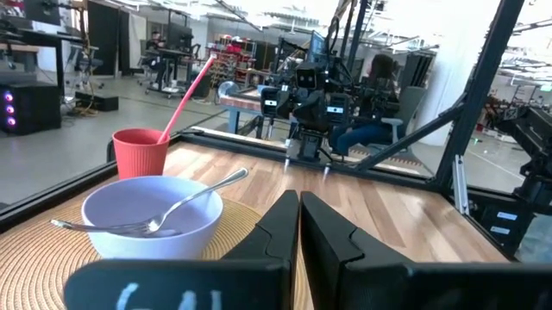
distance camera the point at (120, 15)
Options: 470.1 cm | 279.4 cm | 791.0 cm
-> 470.1 cm
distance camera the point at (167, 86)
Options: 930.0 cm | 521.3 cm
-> 521.3 cm
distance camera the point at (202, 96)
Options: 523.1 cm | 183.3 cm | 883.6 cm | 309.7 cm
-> 523.1 cm
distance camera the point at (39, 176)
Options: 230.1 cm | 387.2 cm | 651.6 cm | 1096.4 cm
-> 230.1 cm
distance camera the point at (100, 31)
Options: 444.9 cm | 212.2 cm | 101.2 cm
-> 444.9 cm
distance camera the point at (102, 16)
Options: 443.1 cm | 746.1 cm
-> 443.1 cm
